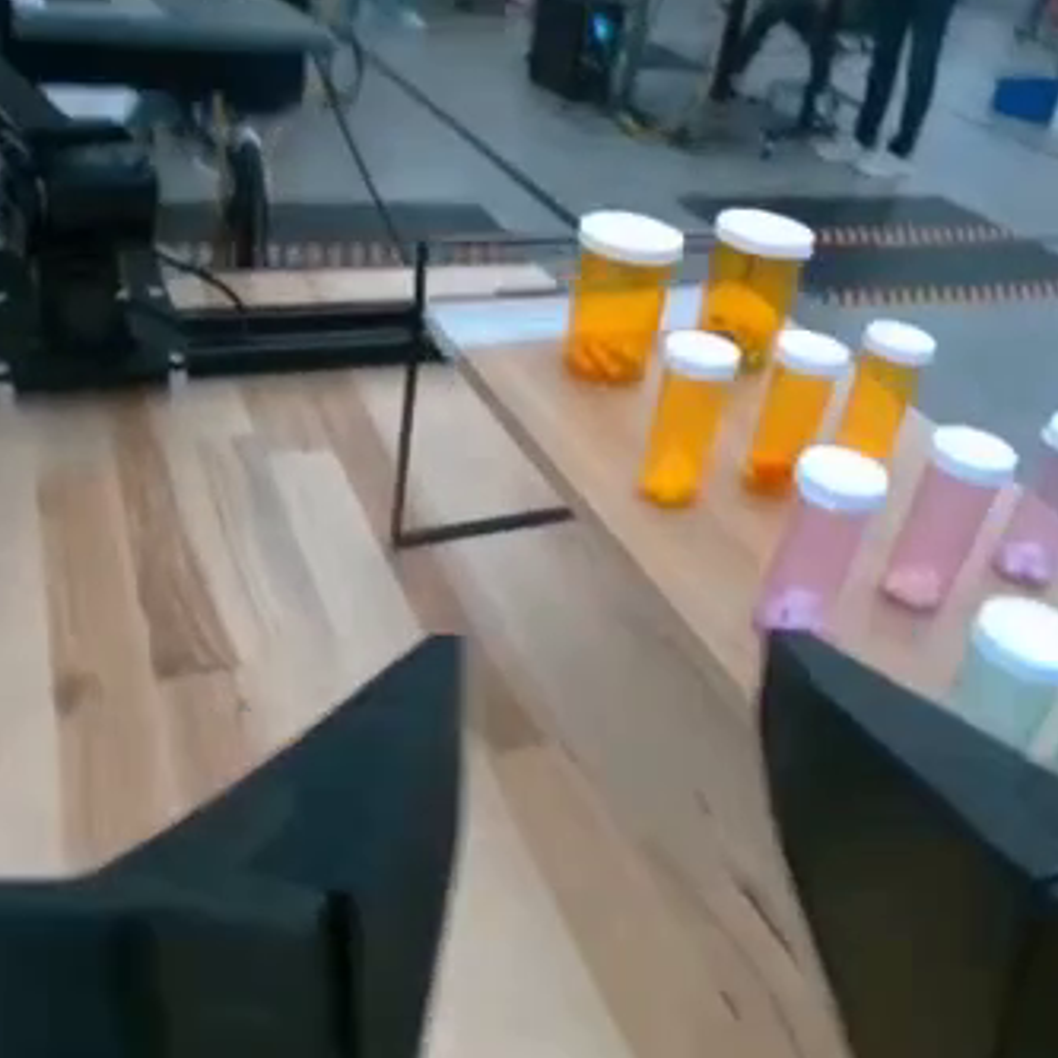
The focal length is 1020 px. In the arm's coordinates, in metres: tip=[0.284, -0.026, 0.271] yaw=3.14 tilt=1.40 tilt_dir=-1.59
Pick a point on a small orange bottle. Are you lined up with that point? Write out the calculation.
Small orange bottle: at (811, 357)
Spot straight below the gripper: below the image
Offset right in the image ≈ 0.113 m
Offset up in the image ≈ 0.281 m
Image right, in the arm's axes = (cos(yaw), sin(yaw)) = (cos(3.14), sin(3.14)) = (-1.000, 0.002)
Image up, in the arm's axes = (-sin(yaw), cos(yaw)) = (-0.002, -1.000)
Move = offset right × image right + offset up × image up = 0.113 × (-1.000, 0.002) + 0.281 × (-0.002, -1.000) = (-0.114, -0.281) m
Goal = tip + move = (0.284, -0.026) + (-0.114, -0.281) = (0.170, -0.307) m
Distance to move = √((-0.114)² + (-0.281)²) = 0.303 m
Lined up (within 0.02 m)? 0.303 ≥ 0.02, so no
